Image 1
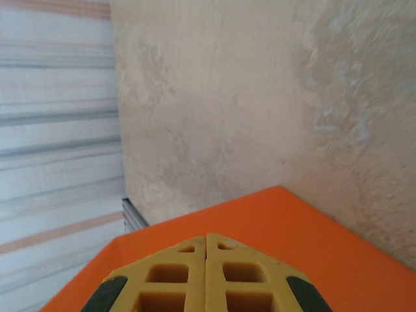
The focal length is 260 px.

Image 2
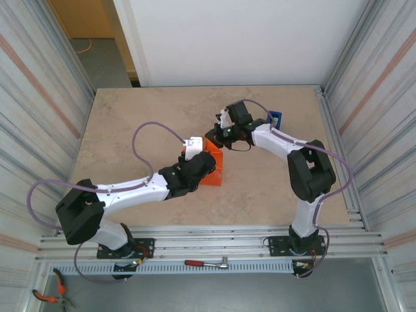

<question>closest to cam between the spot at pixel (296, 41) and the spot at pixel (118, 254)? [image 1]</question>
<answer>the spot at pixel (118, 254)</answer>
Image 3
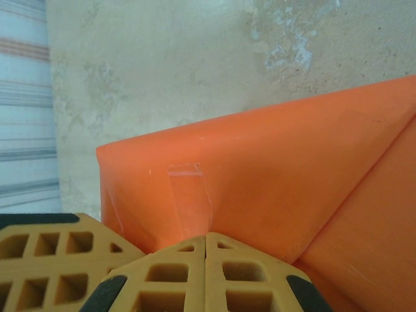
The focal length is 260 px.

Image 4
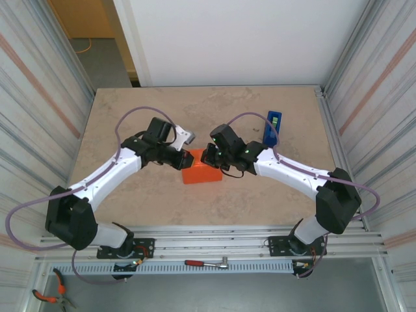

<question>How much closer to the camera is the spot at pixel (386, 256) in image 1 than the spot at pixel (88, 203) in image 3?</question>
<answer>32.5 cm</answer>
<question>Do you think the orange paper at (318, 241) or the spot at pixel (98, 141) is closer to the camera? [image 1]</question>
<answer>the orange paper at (318, 241)</answer>
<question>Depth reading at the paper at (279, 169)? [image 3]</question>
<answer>~7.1 cm</answer>
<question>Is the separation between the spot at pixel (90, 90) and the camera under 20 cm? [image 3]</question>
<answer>no</answer>
